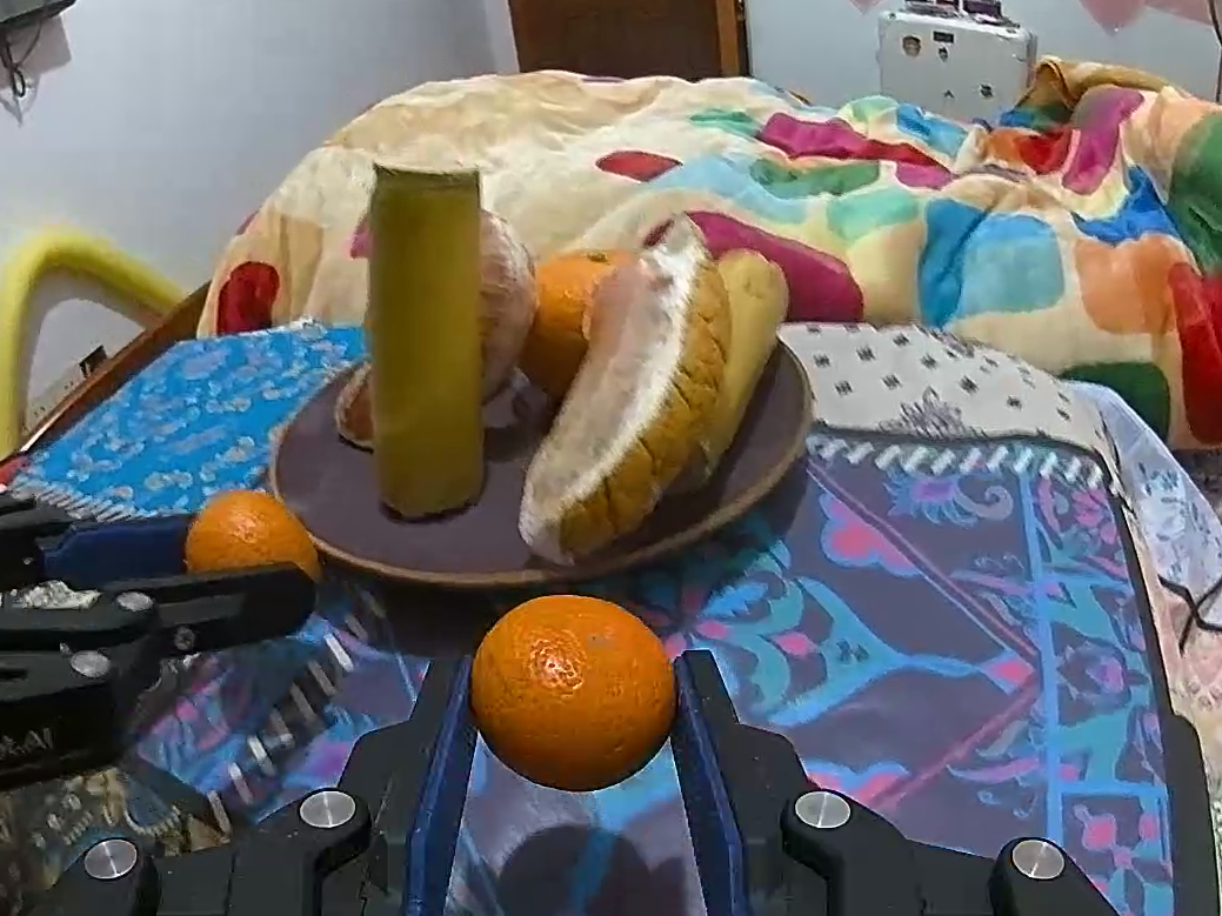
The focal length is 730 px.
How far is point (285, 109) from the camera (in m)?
1.580
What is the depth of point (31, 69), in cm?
90.1
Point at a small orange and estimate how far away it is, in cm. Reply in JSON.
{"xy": [571, 681], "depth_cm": 10.0}
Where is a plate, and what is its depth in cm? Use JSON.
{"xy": [328, 479], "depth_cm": 25.4}
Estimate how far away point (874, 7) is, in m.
1.496
